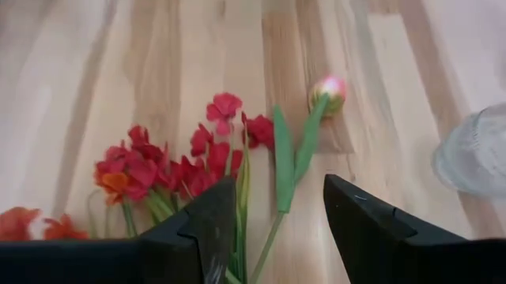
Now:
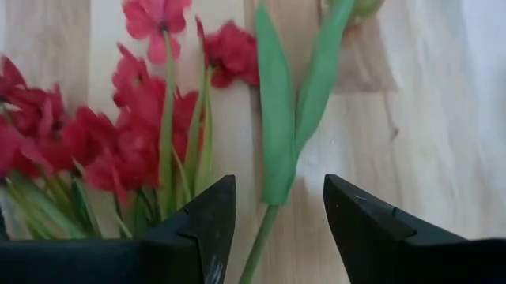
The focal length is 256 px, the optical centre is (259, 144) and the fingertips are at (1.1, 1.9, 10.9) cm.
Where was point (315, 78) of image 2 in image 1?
[306, 145]
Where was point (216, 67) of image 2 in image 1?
[250, 137]
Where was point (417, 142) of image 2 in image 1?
[367, 183]
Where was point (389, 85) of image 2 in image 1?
[349, 150]
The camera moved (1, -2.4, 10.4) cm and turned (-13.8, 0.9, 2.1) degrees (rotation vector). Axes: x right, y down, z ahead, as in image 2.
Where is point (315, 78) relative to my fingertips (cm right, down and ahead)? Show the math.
In image 1: (306, 145)
Lens distortion: small, but the shift is too small to rely on once the turn is undone
Estimated depth ≈ 13.3 cm
Right of the camera = (x − centre x) × depth / focal length = (315 − 259) × 13.3 / 256 = 2.9 cm
Down from the camera = (y − centre y) × depth / focal length = (78 − 144) × 13.3 / 256 = -3.4 cm
From the fingertips = (right, down, depth) − fingertips = (2.9, -3.4, 13.3) − (1.1, 1.9, 10.9) = (1.8, -5.3, 2.4) cm
Would the fingertips close on that exact spot? no
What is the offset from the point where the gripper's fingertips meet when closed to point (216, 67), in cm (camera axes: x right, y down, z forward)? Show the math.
In image 1: (250, 137)
Lens distortion: small
Corrected for the turn = (250, 137) rotated by (13.8, -0.9, -2.1) degrees = (244, 74)
Disparity in x = 244 − 216 = 28 px
Pixels from centre = 244 − 259 = -15 px
Depth = (focal length × move right − pixels from centre × move ahead) / disparity = (256 × 1 − (-15) × 10.4) / 28 = (256 − (-156)) / 28 = 412 / 28 = 14.7 cm
Right of the camera = (x − centre x) × depth / focal length = (216 − 259) × 14.7 / 256 = -2.5 cm
Down from the camera = (y − centre y) × depth / focal length = (67 − 144) × 14.7 / 256 = -4.4 cm
From the fingertips = (right, down, depth) − fingertips = (-2.5, -4.4, 14.7) − (1.1, 1.9, 10.9) = (-3.6, -6.3, 3.8) cm
Would the fingertips close on that exact spot? no
